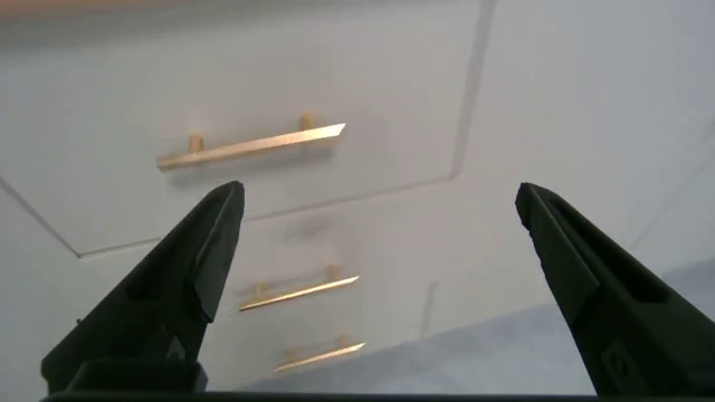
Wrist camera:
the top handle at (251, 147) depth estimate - 12 inches
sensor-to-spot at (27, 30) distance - 8 inches
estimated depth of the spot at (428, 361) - 32 inches
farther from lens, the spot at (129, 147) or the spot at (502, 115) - the spot at (502, 115)
